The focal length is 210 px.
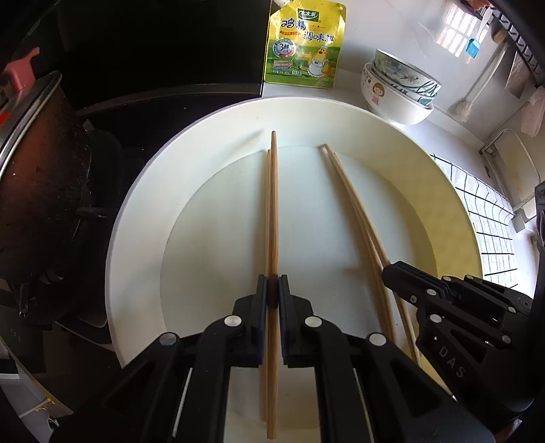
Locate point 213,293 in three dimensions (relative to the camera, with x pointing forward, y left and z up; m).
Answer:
(0.140, 0.042, -0.046)

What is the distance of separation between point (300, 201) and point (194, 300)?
11.6cm

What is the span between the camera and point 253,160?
0.18 m

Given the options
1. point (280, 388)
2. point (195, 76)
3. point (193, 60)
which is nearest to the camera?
point (280, 388)

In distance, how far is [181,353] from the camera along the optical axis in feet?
0.20

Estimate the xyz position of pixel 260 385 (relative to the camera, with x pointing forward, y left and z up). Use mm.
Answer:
(115, 8, -109)

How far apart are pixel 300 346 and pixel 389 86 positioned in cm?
32.5

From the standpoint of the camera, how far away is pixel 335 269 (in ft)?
0.51

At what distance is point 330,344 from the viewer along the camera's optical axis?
0.06 m

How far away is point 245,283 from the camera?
0.14 metres

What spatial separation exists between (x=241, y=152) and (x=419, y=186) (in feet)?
0.60

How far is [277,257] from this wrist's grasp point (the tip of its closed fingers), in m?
0.02

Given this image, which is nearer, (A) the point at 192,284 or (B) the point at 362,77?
(A) the point at 192,284

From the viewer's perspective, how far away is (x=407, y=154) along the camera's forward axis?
6.50 inches

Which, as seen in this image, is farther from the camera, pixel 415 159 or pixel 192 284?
pixel 415 159

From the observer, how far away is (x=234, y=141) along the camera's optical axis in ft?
0.54

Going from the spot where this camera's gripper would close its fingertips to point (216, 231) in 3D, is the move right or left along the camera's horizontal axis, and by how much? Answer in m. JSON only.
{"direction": "left", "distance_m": 0.043}

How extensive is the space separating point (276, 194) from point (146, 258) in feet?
0.36

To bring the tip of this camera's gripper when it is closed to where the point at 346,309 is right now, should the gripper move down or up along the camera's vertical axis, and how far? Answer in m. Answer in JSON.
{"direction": "down", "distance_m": 0.027}

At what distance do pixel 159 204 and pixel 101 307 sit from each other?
12.0 cm

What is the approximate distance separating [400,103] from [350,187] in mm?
185

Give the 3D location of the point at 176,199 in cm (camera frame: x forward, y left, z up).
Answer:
(14.8, 7.3, 2.2)

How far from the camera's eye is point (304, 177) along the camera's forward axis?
0.606ft

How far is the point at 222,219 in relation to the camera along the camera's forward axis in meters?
0.16

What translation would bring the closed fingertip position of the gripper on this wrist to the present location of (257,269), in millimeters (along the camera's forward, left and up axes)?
(19, 10, 5)

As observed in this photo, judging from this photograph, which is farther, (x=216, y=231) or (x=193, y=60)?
(x=193, y=60)

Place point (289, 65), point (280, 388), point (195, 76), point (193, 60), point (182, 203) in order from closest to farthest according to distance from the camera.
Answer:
point (280, 388) → point (182, 203) → point (193, 60) → point (195, 76) → point (289, 65)
